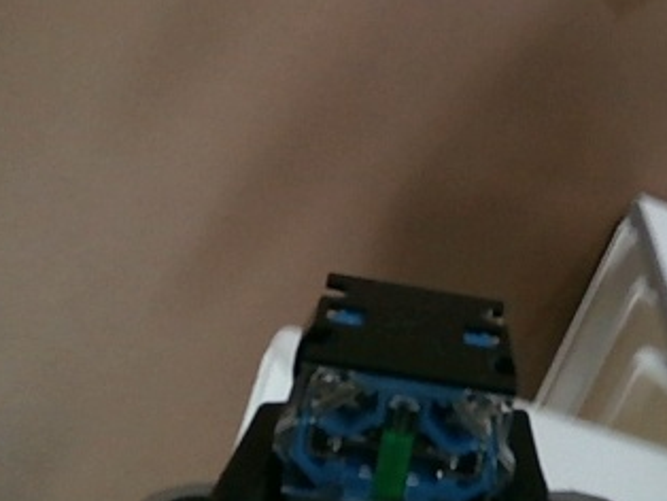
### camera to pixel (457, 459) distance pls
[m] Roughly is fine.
0.13m.

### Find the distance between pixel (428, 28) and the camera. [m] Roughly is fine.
0.43m.

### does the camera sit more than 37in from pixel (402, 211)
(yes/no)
No.

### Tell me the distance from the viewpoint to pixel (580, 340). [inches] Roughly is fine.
19in.

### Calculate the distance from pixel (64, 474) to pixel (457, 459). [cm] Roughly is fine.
56cm.

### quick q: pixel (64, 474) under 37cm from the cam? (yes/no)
No.

